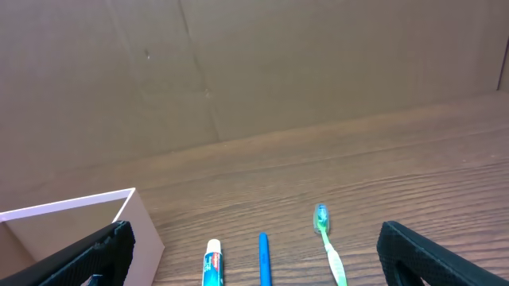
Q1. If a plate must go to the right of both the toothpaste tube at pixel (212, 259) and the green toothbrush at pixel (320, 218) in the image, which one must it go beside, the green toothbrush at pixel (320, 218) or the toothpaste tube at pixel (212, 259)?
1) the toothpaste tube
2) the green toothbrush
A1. 2) the green toothbrush

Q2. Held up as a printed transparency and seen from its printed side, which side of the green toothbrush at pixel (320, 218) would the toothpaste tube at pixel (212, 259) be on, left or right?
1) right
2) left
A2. 2) left

